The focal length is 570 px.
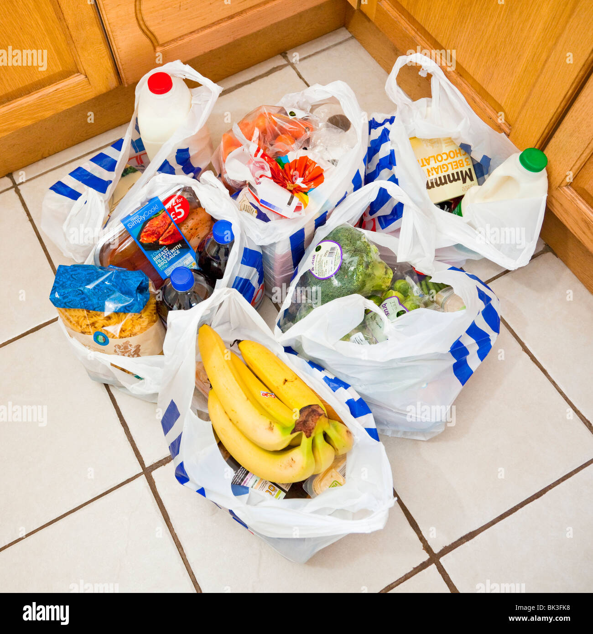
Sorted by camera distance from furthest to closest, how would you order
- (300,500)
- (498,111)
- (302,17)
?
(302,17) → (498,111) → (300,500)

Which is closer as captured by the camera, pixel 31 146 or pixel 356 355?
pixel 356 355

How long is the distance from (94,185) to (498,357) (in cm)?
90

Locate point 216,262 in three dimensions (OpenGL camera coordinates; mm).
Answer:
(-144, 98, -1024)

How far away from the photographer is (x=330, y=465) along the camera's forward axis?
95 centimetres

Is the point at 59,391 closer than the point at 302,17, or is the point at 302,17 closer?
the point at 59,391

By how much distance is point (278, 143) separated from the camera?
109 centimetres

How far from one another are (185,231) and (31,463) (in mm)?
529

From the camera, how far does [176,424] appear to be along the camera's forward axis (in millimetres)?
942

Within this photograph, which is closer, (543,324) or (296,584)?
(296,584)

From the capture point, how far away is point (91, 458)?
1.08 m

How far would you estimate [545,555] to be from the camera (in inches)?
39.4

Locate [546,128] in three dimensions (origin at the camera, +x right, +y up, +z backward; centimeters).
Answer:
(46, 35, -104)

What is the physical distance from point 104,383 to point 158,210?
0.37 meters

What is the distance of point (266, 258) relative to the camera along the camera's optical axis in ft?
3.62

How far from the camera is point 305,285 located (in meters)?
1.04

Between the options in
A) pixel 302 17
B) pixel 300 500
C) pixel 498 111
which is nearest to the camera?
pixel 300 500

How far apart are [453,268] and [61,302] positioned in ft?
2.23

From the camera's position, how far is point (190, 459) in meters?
0.91

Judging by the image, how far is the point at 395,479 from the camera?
1056 mm

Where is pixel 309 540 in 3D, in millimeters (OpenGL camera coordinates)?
(22, -362, -917)

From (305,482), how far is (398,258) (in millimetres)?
433

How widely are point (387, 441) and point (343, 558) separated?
8.9 inches
